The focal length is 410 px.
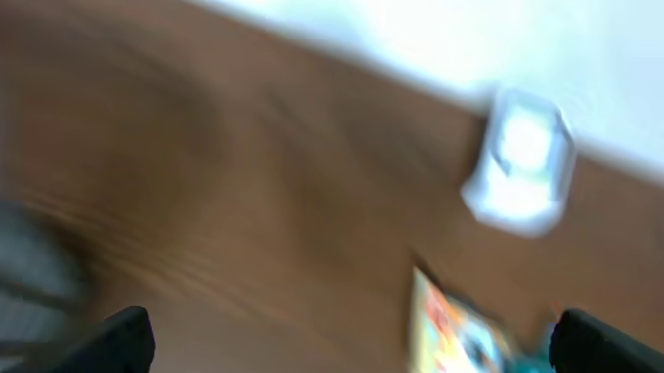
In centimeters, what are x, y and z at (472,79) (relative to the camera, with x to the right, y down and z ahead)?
(17.3, -13.2, 49.6)

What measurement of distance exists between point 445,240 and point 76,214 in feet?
1.248

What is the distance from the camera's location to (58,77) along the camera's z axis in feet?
1.492

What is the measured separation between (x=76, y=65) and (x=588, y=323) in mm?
534

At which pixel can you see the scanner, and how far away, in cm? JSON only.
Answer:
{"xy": [522, 167], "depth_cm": 43.4}

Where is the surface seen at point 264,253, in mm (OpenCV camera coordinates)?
(-67, 68, 421)

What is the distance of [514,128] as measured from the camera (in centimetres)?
43.3

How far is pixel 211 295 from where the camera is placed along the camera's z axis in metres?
0.396

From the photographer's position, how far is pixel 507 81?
48.3 cm

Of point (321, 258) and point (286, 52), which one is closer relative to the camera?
point (321, 258)

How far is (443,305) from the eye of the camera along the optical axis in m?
0.424

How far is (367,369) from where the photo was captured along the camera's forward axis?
39.4 centimetres

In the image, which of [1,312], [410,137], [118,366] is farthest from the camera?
[410,137]

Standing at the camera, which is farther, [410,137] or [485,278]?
[410,137]

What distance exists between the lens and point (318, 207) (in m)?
0.449

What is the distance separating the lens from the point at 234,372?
37.5 centimetres

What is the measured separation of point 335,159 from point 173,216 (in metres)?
0.183

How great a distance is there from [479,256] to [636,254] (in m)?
0.217
